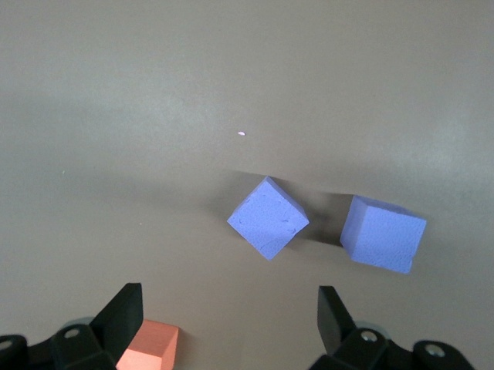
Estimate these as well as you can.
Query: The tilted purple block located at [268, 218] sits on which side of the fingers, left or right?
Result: right
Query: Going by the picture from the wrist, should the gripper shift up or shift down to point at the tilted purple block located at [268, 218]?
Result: up
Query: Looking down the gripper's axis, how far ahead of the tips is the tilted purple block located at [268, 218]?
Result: ~14.1 centimetres
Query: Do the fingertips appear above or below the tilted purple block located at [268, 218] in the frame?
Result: below
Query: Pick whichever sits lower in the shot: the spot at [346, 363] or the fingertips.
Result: the spot at [346, 363]
